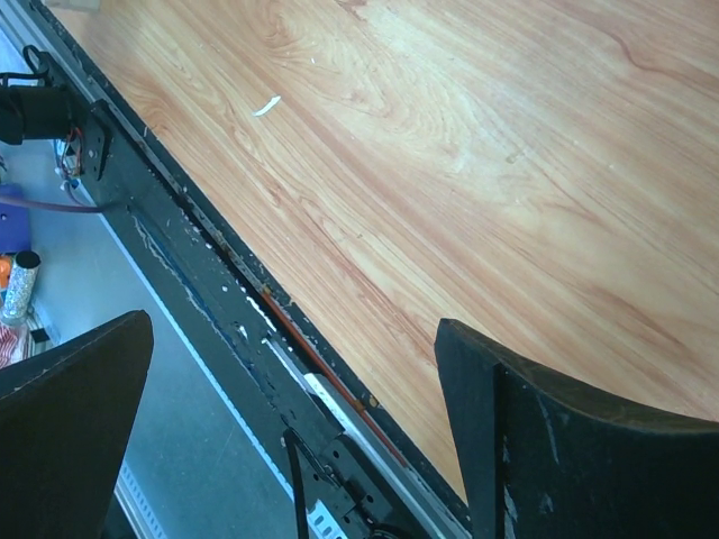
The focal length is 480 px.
In this photo, of point (706, 494) and point (569, 56), the one closer to the camera is point (706, 494).
Point (266, 245) and point (706, 494) sit about 35.7 cm from each other.
Looking through the camera, point (41, 430) is about 8.3 cm away.
Of point (146, 247) and point (549, 489), the camera is closer to point (549, 489).
The distance between the lens and point (227, 48) is 37.1 cm.
From the viewpoint of this photo, point (266, 245) is 39.0 cm away.
